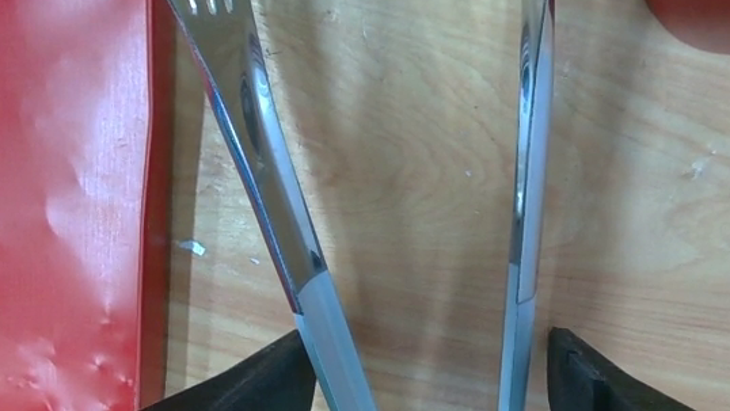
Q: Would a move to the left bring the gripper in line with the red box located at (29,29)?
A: yes
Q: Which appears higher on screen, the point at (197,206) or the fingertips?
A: the point at (197,206)
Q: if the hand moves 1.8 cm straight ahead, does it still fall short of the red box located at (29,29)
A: yes
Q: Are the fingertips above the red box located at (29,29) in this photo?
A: no
